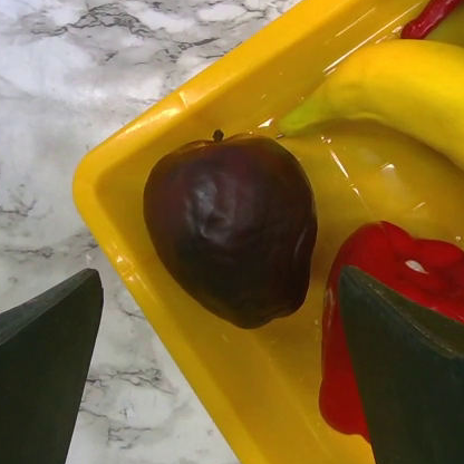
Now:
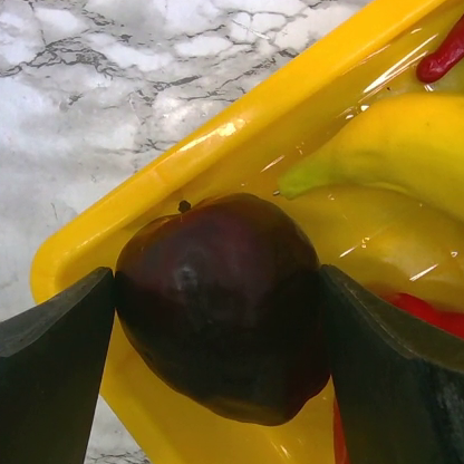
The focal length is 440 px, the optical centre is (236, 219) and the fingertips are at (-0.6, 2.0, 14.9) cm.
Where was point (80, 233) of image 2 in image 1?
[116, 148]
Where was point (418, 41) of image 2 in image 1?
[403, 8]
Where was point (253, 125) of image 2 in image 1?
[259, 60]
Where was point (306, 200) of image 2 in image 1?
[304, 143]
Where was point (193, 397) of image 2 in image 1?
[198, 300]
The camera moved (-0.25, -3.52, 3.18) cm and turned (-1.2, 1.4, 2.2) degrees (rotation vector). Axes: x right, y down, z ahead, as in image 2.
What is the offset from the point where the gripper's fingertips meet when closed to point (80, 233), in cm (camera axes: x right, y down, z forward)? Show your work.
Same point in image 1: (116, 148)
Lens distortion: small
Without the rotation = (116, 148) rotated by (1.2, -1.4, -2.2) degrees = (101, 143)
Parallax in y = 143 − 233 = -90 px
Pixels from centre = 143 − 219 = -76 px
Depth = (focal length × move down − pixels from centre × move ahead) ÷ parallax = (440 × (-3.52) − (-76) × 3.18) ÷ (-90) = (-1548.8 − (-241.68)) ÷ (-90) = -1307.12 ÷ (-90) = 14.5 cm
Right of the camera = (x − centre x) × depth ÷ focal length = (80 − 236) × 14.5 ÷ 440 = -5.1 cm
Down from the camera = (y − centre y) × depth ÷ focal length = (233 − 219) × 14.5 ÷ 440 = 0.5 cm
From the fingertips = (right, down, depth) − fingertips = (-5.1, 0.5, 14.5) − (-0.6, 2.0, 14.9) = (-4.5, -1.5, -0.4) cm
Between the fingers? maybe
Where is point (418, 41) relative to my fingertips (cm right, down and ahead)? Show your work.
Same point in image 1: (403, 8)
Lens distortion: small
Without the rotation = (403, 8) rotated by (1.2, -1.4, -2.2) degrees = (384, -8)
Parallax in y = -8 − 41 = -49 px
Pixels from centre = -8 − 219 = -227 px
Depth = (focal length × move down − pixels from centre × move ahead) ÷ parallax = (440 × (-3.52) − (-227) × 3.18) ÷ (-49) = (-1548.8 − (-721.86)) ÷ (-49) = -826.94 ÷ (-49) = 16.9 cm
Right of the camera = (x − centre x) × depth ÷ focal length = (418 − 236) × 16.9 ÷ 440 = 7.0 cm
Down from the camera = (y − centre y) × depth ÷ focal length = (41 − 219) × 16.9 ÷ 440 = -6.8 cm
From the fingertips = (right, down, depth) − fingertips = (7.0, -6.8, 16.9) − (-0.6, 2.0, 14.9) = (7.6, -8.8, 2.0) cm
Between the fingers? no
